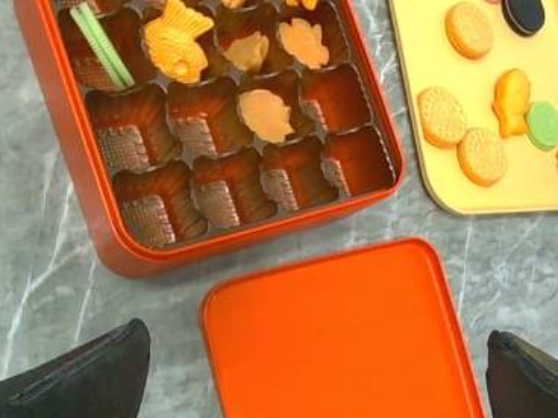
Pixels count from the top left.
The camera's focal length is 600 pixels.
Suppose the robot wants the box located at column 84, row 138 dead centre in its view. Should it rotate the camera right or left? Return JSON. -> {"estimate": "left"}
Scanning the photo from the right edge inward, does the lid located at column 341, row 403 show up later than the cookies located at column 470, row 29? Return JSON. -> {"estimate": "yes"}
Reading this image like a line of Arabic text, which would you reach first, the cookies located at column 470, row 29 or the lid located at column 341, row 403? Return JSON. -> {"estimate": "the cookies"}
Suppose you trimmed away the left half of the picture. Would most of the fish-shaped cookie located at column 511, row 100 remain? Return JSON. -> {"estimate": "yes"}
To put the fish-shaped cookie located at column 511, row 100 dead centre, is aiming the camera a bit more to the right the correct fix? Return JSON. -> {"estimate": "yes"}
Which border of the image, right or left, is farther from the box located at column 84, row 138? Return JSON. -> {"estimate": "right"}
